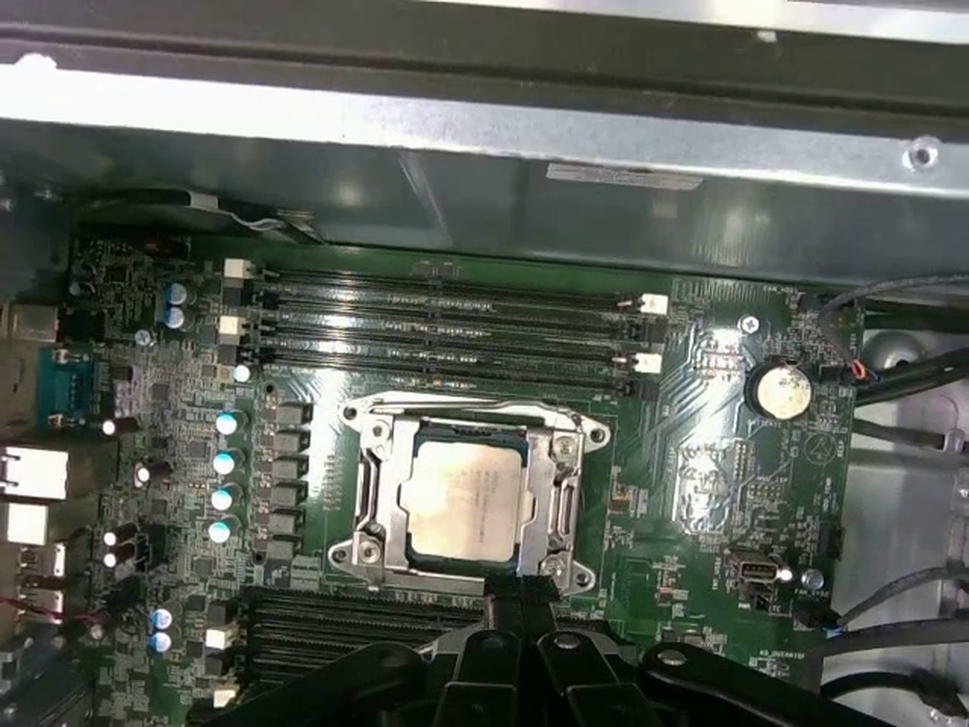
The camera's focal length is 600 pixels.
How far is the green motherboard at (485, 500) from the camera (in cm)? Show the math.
True size ≈ 28.5 cm
Edges: (118, 478), (839, 523)
Size in pixels = √((839 - 118)² + (523 - 478)²) = 722 px
Depth = focal length · true size / size in pixels = 600 · 28.5 / 722 = 23.7 cm
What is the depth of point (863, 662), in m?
0.245
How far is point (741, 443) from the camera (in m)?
0.231
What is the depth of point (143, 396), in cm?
23.5
